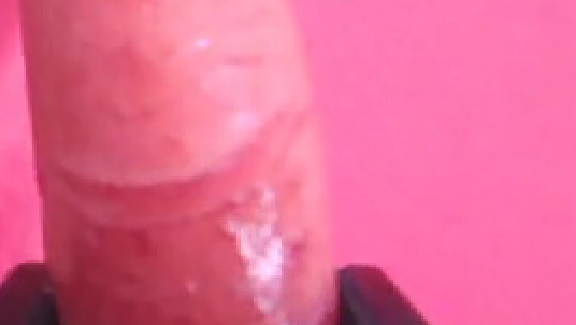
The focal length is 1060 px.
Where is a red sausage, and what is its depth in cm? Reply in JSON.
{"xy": [168, 85], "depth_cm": 8.9}
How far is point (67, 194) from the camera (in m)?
0.093
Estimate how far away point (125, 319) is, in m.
0.091
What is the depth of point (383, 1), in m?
0.203
